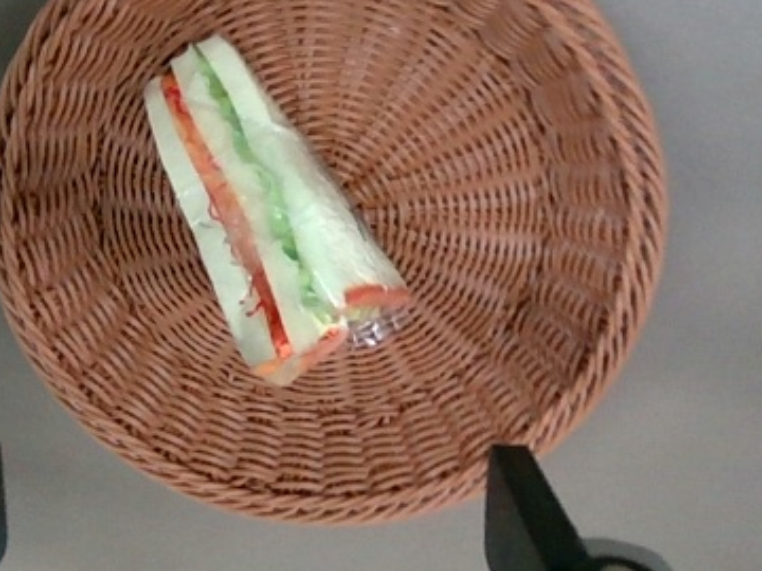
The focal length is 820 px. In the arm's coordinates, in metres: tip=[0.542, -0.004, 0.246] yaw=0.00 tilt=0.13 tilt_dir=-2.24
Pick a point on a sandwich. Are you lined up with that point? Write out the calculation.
Sandwich: at (263, 216)
Spot straight below the gripper: (306, 238)
Gap right in the picture ~ -0.017 m
Gap up in the picture ~ 0.005 m
Picture right, in the arm's axes = (cos(yaw), sin(yaw)) = (cos(0.00), sin(0.00)) = (1.000, 0.000)
Picture up, in the arm's axes = (-sin(yaw), cos(yaw)) = (0.000, 1.000)
Move = gap right * picture right + gap up * picture up = -0.017 * (1.000, 0.000) + 0.005 * (0.000, 1.000) = (-0.017, 0.005) m
New position = tip + move = (0.542, -0.004) + (-0.017, 0.005) = (0.525, 0.001) m
Length of the move = sqrt((-0.017)**2 + 0.005**2) = 0.018 m
Lined up (within 0.02 m)? 0.018 < 0.02, so yes
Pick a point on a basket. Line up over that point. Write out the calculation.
Basket: at (519, 96)
Spot straight below the gripper: (306, 238)
Gap right in the picture ~ 0.089 m
Gap up in the picture ~ 0.037 m
Picture right, in the arm's axes = (cos(yaw), sin(yaw)) = (cos(0.00), sin(0.00)) = (1.000, 0.000)
Picture up, in the arm's axes = (-sin(yaw), cos(yaw)) = (0.000, 1.000)
Move = gap right * picture right + gap up * picture up = 0.089 * (1.000, 0.000) + 0.037 * (0.000, 1.000) = (0.089, 0.037) m
New position = tip + move = (0.542, -0.004) + (0.089, 0.037) = (0.631, 0.033) m
Length of the move = sqrt(0.089**2 + 0.037**2) = 0.096 m
Lined up before moving (within 0.02 m)? 0.096 >= 0.02, so no
